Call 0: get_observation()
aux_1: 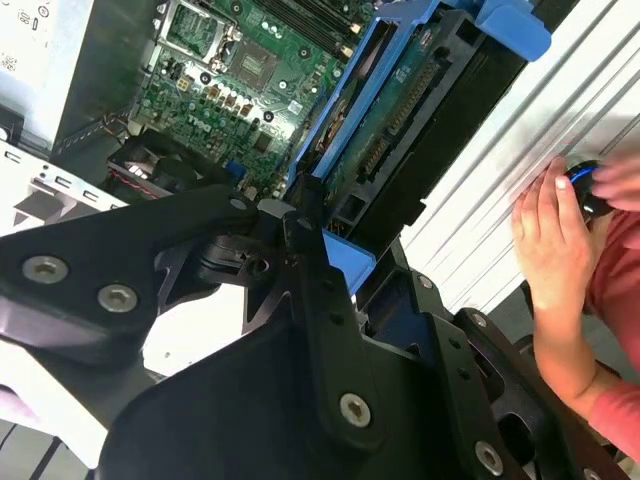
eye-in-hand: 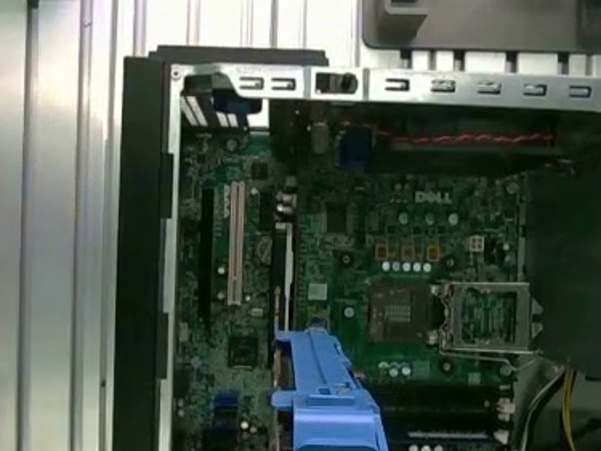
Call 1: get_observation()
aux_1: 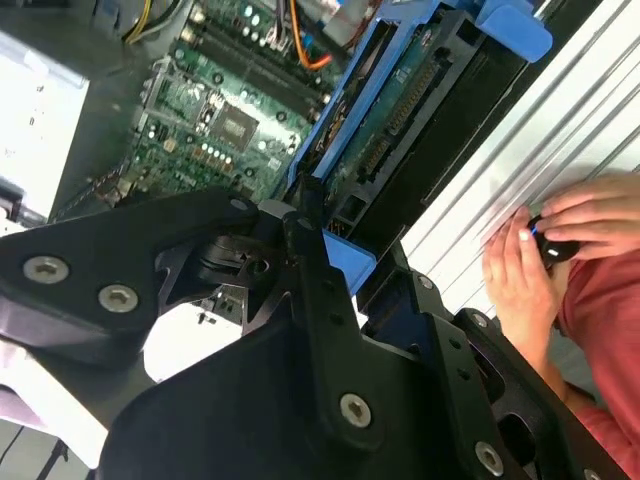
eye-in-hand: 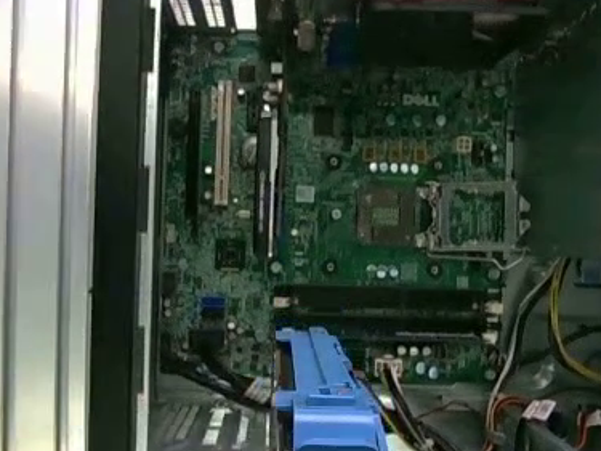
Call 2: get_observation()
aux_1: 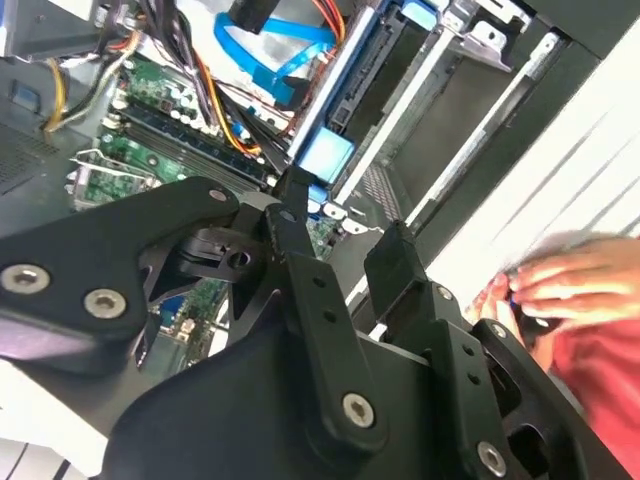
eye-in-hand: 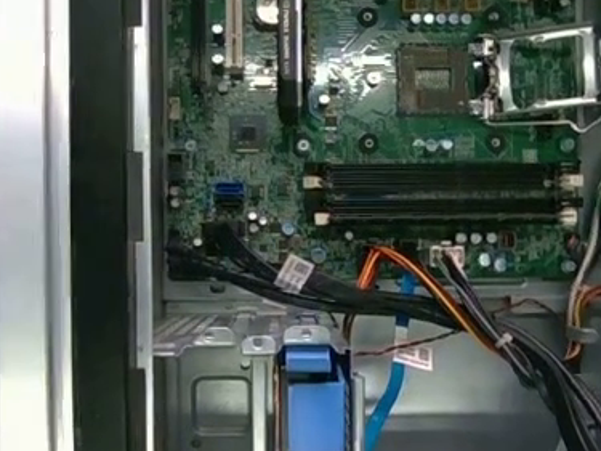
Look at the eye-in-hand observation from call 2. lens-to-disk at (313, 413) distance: 0.234 m
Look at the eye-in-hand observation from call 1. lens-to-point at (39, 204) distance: 0.467 m
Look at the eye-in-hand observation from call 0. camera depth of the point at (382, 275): 0.457 m
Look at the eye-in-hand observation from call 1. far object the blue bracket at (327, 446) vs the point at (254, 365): the point at (254, 365)
